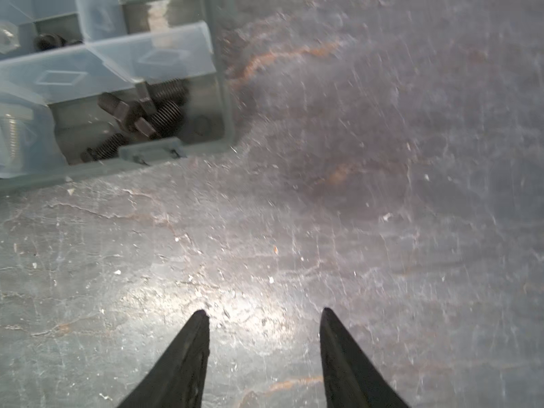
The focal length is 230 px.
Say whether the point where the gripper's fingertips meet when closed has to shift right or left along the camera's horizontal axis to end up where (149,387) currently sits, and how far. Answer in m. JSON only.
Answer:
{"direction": "left", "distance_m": 0.027}

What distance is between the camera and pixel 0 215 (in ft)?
0.615

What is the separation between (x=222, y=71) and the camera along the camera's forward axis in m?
0.182

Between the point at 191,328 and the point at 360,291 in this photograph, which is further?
the point at 360,291

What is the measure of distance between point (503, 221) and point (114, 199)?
0.341 meters

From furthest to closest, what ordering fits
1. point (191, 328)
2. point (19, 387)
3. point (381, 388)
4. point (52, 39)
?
point (19, 387), point (52, 39), point (191, 328), point (381, 388)

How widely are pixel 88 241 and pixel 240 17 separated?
22.1 cm

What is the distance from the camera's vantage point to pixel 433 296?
0.689 feet

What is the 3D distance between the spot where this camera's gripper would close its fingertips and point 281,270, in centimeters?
10.7

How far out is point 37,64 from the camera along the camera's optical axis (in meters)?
0.132

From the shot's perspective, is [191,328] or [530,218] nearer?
[191,328]

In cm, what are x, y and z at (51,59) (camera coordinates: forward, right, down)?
(13.0, -13.3, -8.2)

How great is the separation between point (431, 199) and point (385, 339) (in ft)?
0.402

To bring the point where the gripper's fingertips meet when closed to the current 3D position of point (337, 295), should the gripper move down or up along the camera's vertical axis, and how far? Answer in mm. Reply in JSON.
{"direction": "down", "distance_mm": 28}

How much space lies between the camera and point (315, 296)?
0.205 m

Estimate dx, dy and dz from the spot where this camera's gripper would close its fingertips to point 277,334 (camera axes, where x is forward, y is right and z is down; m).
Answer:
(0.109, 0.009, 0.060)

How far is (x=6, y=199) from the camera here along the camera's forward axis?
18.7cm

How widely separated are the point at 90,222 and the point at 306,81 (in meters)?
0.218

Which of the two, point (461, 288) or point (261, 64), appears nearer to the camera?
point (261, 64)

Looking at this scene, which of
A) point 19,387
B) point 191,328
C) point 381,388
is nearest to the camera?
point 381,388

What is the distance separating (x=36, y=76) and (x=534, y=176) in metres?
0.396

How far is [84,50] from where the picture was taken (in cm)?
13.0

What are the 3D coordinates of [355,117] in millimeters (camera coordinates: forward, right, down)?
(197, 71, -70)

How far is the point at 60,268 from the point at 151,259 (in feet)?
0.257

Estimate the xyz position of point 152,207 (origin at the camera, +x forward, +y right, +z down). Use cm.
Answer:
(19.3, -10.3, 0.2)

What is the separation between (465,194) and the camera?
20.6 centimetres

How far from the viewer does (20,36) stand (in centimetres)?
16.6
